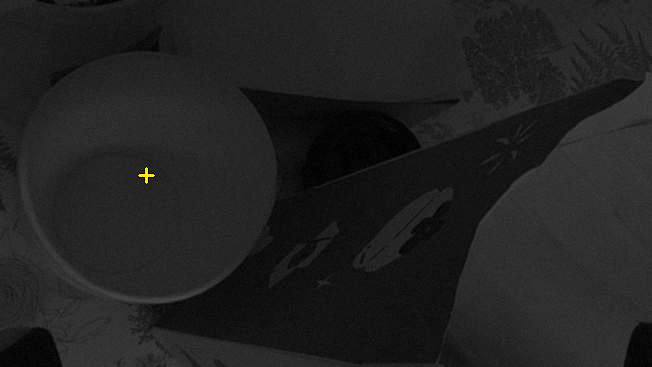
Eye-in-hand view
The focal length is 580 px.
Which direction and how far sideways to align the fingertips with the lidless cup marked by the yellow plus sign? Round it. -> left 4 inches
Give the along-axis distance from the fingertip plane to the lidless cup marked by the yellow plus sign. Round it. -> 8 inches
